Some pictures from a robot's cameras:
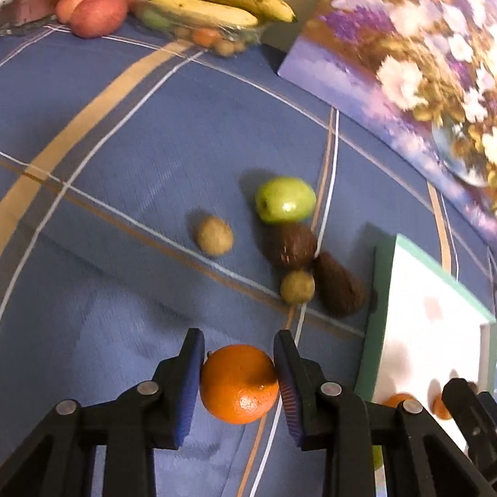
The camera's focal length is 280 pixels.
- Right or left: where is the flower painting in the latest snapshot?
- right
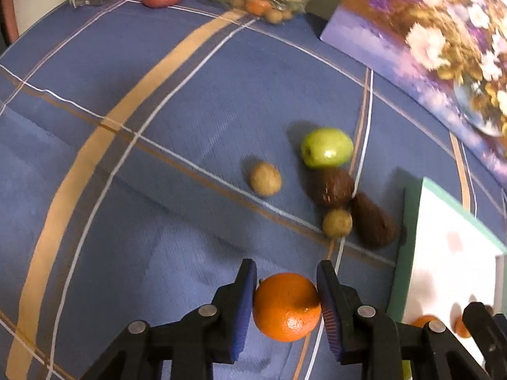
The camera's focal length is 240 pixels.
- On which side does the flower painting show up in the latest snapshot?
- right
